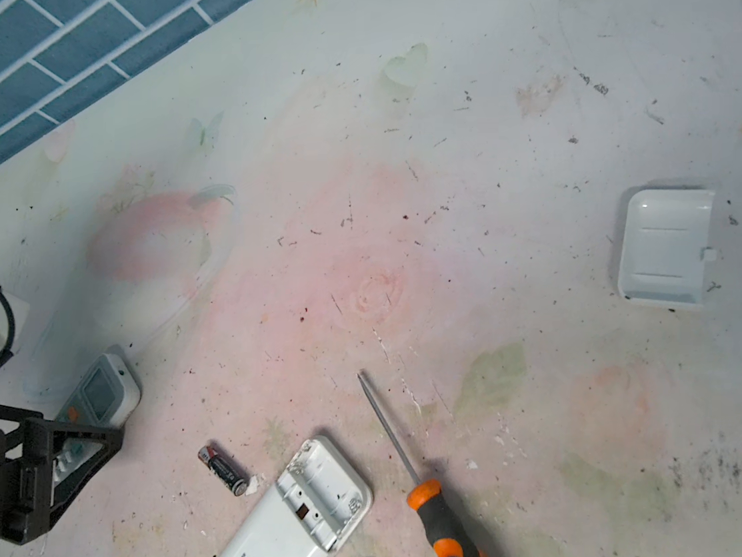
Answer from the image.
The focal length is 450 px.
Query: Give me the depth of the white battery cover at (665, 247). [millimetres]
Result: Approximately 225 millimetres
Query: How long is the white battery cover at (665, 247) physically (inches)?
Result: Approximately 2.3 inches
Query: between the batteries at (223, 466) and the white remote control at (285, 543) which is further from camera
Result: The batteries
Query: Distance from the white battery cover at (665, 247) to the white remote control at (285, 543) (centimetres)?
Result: Approximately 25.0 centimetres
